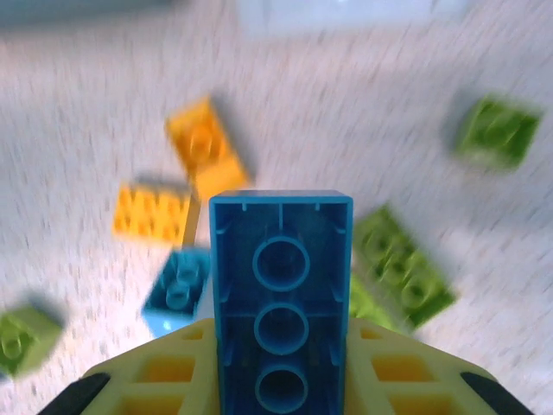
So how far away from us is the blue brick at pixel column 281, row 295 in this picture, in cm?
It's about 7.9 cm away.
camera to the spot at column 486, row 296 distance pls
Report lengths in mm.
Roughly 196 mm.
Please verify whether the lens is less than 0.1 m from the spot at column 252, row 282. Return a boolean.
true
